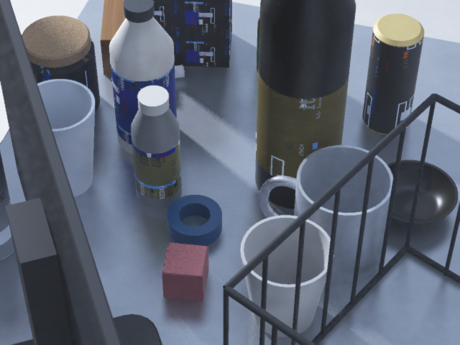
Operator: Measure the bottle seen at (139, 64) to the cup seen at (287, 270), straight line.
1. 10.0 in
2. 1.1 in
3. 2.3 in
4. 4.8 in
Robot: 1
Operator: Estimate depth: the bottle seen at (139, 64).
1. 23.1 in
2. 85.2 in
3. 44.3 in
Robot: 3
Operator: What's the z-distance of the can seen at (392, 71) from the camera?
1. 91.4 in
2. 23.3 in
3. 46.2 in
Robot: 3
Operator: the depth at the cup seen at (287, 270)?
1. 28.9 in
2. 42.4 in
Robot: 2
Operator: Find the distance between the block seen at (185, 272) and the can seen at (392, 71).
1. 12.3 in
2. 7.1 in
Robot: 1
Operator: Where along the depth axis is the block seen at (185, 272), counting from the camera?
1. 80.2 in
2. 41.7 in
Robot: 2
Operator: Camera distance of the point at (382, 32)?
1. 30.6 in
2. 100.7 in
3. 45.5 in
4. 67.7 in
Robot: 3
